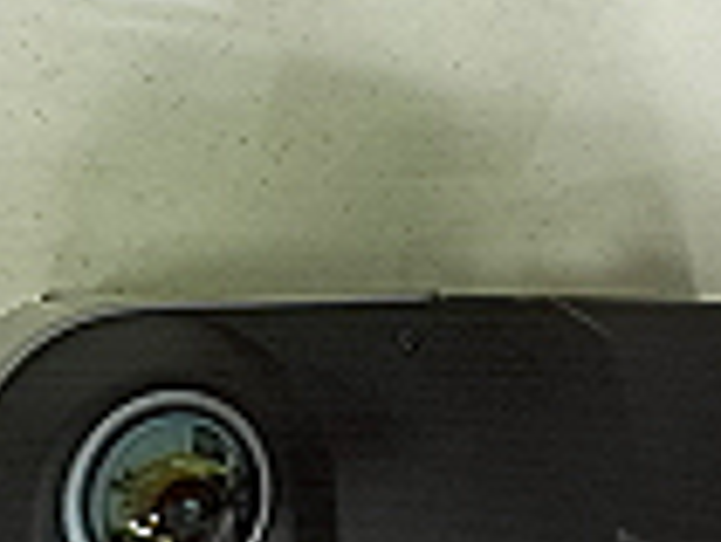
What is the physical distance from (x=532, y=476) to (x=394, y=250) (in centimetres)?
34.1

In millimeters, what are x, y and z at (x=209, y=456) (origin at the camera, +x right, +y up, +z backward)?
(-40, -49, -162)

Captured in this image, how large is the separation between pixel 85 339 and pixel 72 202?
0.312 m

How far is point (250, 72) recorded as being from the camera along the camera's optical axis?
518mm

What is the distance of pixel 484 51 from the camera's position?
2.060ft

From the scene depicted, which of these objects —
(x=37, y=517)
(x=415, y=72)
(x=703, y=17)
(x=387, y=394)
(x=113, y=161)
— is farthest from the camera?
(x=703, y=17)

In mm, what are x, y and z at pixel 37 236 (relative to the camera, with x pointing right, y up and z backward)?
(-228, 24, -427)

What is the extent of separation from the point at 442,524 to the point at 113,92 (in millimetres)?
407

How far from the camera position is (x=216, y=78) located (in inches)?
19.85

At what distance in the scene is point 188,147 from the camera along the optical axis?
0.484m

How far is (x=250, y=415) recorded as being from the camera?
0.575 feet

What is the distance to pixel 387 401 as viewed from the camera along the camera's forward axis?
0.202 m

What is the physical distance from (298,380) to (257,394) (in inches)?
0.59

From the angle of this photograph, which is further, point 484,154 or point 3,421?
point 484,154

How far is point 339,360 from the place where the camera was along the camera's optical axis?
199mm

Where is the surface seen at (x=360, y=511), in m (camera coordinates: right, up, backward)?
(0.000, -0.073, -0.188)

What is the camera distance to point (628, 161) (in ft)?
2.245

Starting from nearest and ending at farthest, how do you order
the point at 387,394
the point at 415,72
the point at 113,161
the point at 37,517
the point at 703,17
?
the point at 37,517 < the point at 387,394 < the point at 113,161 < the point at 415,72 < the point at 703,17

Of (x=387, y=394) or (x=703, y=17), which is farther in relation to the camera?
(x=703, y=17)

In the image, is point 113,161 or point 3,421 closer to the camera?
point 3,421

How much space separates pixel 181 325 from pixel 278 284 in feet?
1.035

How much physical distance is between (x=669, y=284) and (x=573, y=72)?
0.247 metres

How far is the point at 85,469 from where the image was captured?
15.1cm
